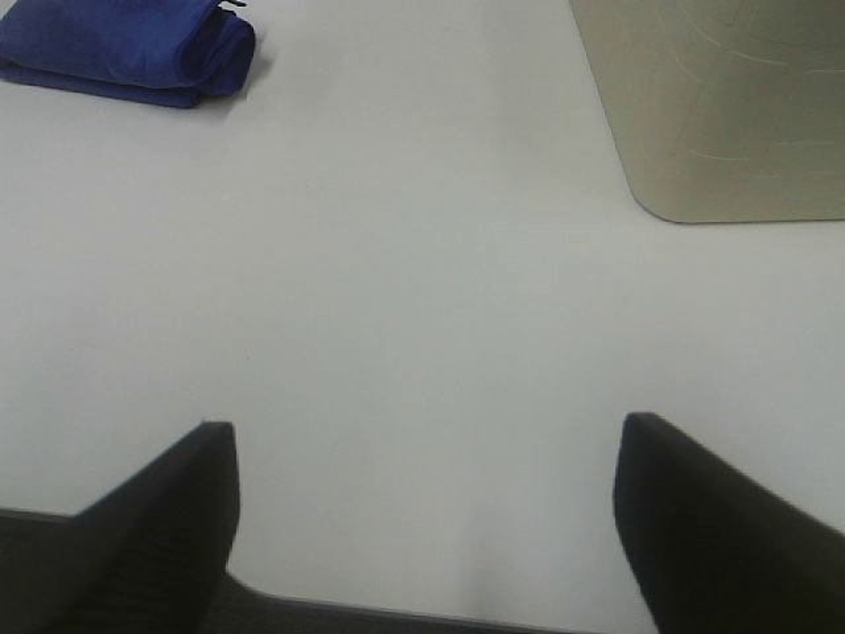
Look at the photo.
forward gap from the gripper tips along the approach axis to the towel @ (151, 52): 401 millimeters
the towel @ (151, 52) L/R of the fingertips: left
